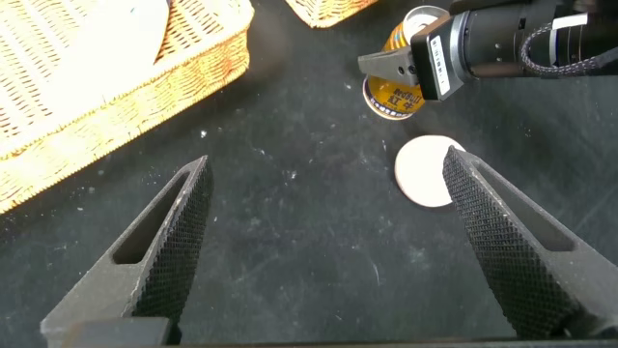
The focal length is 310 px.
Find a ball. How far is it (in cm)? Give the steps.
Location: (423, 172)
Edge pixels: (416, 203), (436, 135)
Size in pixels = √((436 - 416)² + (203 - 135)²) = 71 px
Actual size ≈ 7.0 cm
Depth = focal length × actual size / size in pixels = 310 × 7.0 / 71 = 30.6 cm
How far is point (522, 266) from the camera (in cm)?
7.9
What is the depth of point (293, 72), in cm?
32.9
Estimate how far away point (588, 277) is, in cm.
6.9
